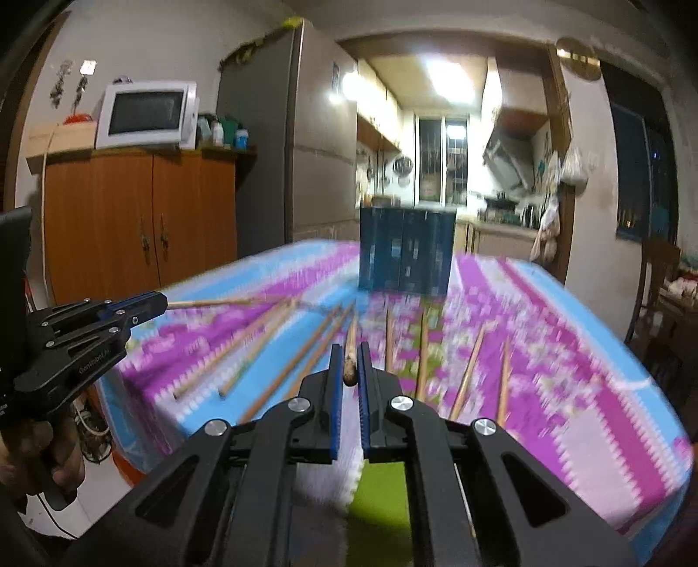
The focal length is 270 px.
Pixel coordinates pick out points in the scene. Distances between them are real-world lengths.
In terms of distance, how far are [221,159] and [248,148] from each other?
0.497 feet

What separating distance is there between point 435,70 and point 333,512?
10.045ft

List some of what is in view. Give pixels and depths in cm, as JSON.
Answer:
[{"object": "floral tablecloth", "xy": [567, 332], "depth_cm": 28.3}, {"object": "dark blue slotted utensil holder", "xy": [406, 249], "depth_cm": 39.1}]

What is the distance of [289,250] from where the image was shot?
778mm

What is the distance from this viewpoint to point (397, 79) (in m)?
2.246

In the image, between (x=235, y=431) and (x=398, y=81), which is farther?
(x=398, y=81)

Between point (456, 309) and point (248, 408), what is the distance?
11.99 inches

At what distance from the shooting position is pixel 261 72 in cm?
94.2

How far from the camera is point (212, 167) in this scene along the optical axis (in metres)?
0.901

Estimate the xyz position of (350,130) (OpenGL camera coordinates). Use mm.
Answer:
(4, 889, -1320)

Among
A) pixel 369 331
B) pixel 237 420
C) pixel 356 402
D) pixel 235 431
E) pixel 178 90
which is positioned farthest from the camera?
pixel 178 90

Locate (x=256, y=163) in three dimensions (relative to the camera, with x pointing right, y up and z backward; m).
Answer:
(-0.429, 0.571, -1.076)

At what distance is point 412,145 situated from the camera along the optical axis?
331.9cm

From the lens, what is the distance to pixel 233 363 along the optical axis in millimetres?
233

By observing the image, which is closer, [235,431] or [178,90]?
[235,431]

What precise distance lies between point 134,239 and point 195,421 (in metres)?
0.817

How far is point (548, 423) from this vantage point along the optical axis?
147 millimetres

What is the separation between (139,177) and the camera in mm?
619
